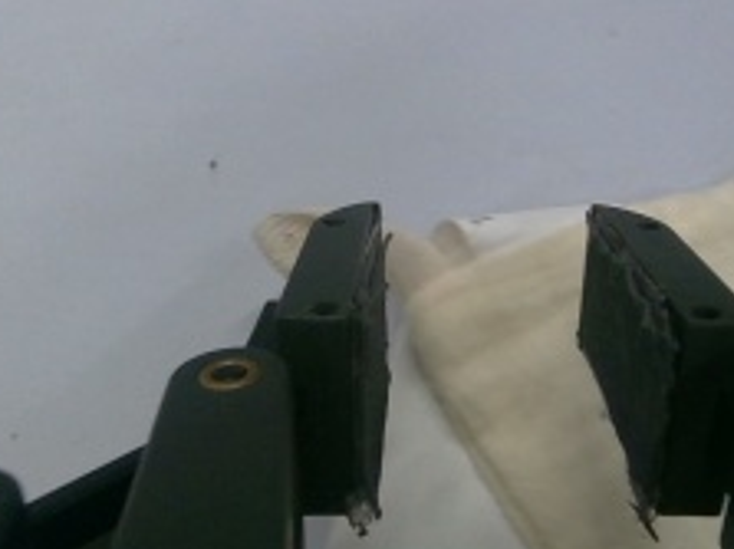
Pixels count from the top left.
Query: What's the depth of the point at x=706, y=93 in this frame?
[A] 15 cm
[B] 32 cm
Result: A
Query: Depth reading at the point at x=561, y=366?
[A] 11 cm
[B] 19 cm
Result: A
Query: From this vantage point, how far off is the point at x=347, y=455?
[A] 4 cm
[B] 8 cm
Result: B
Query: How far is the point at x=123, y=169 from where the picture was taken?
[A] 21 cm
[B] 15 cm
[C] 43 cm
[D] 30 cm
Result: B
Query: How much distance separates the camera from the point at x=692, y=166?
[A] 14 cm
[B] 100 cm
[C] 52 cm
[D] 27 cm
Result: A
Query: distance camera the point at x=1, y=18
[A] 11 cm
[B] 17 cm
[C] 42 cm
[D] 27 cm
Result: B
